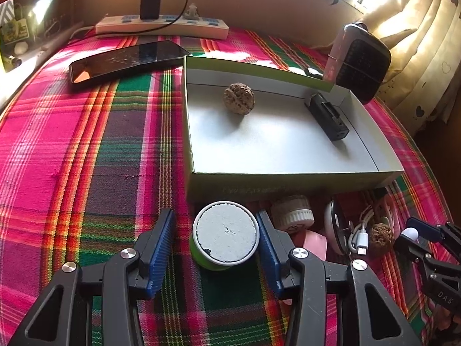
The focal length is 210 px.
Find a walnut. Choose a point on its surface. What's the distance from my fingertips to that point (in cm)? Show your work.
Where the fingertips would meet: pixel (212, 214), depth ≈ 13.1 cm
Walnut: pixel (239, 98), depth ≈ 18.1 cm
Ahead = object depth − fingertip depth = 18.1 − 13.1 = 5.0 cm
Right of the fingertips ≈ 2.4 cm
Down from the fingertips ≈ -9.1 cm
Total distance = √(ahead² + right² + down²) = √(5.0² + 2.4² + (-9.1)²) = 10.7 cm
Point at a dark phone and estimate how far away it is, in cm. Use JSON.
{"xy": [128, 62], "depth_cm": 21.6}
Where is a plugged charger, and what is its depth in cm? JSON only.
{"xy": [150, 3], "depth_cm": 28.3}
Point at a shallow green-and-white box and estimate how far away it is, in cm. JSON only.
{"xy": [287, 179], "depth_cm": 12.5}
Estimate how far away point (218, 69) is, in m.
0.209
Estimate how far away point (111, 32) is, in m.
0.290
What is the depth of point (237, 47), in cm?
33.7
